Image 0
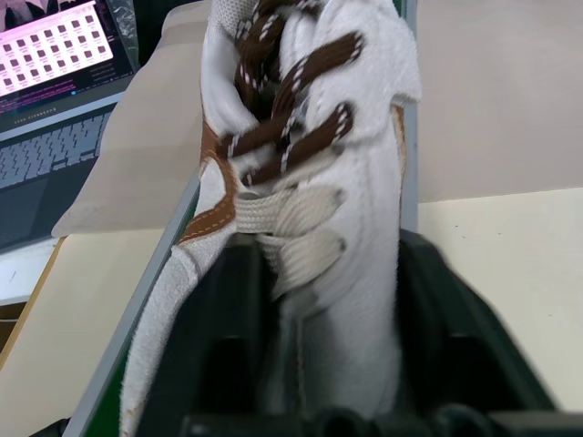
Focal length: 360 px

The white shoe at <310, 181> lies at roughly 70 mm from the camera.
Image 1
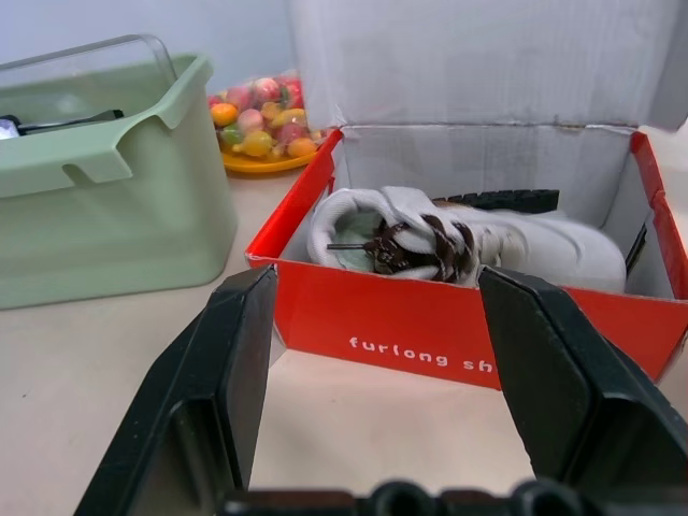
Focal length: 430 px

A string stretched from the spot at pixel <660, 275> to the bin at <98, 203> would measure 313 mm.
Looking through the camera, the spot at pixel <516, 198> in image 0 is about 189 mm away.
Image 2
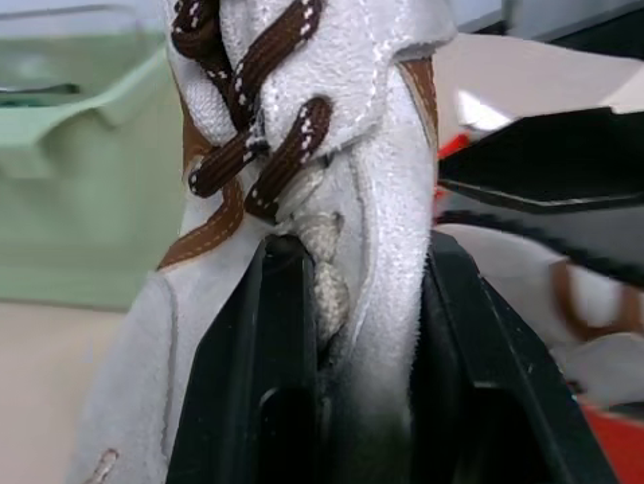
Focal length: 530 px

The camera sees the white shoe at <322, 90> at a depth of 80 mm.
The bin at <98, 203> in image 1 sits 263 mm from the camera.
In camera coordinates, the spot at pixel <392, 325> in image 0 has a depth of 69 mm.
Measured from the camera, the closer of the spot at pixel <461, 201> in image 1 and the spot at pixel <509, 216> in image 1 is the spot at pixel <509, 216> in image 1.
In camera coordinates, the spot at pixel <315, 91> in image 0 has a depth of 72 mm.
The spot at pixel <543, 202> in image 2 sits 138 mm from the camera.
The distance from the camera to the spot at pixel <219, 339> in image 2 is 66 mm.
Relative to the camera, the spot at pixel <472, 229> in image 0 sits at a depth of 182 mm.
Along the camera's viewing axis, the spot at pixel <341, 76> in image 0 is 72 mm out.
